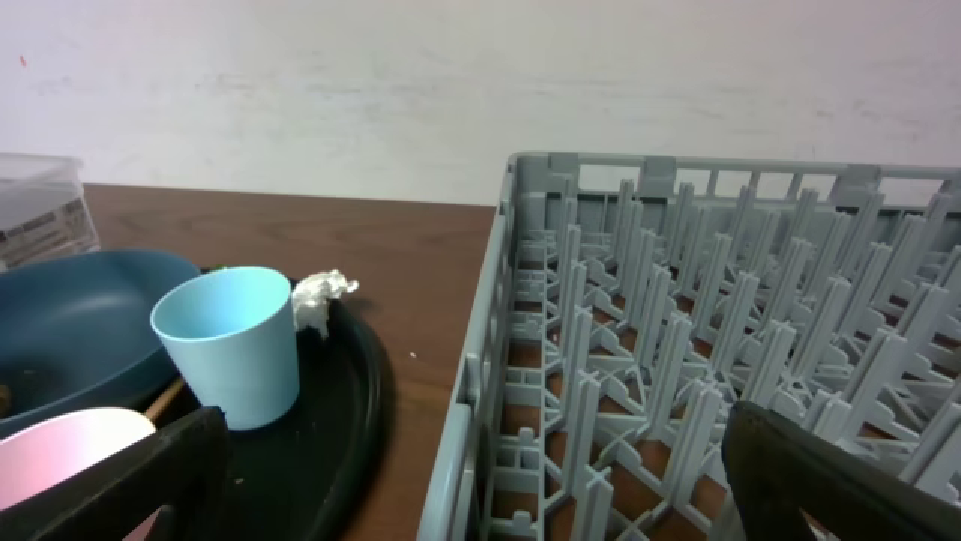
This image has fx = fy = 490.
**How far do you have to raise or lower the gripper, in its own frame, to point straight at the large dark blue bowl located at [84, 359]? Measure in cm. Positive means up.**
-14.3

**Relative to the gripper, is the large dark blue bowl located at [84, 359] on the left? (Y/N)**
Y

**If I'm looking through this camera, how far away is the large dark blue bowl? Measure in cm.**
36.4

